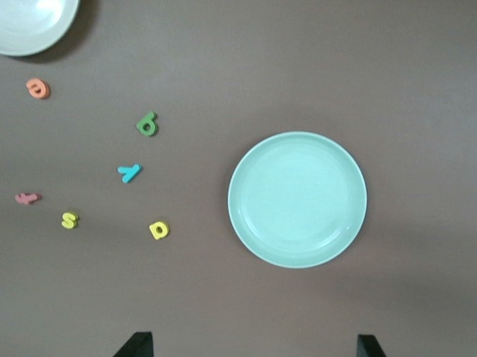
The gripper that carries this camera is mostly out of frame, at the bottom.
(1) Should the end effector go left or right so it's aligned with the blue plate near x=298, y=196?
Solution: right
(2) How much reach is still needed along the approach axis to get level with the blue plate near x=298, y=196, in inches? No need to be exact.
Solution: 14 in
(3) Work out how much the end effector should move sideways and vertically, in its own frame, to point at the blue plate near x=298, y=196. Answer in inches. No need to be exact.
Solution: right: 2 in, then up: 2 in
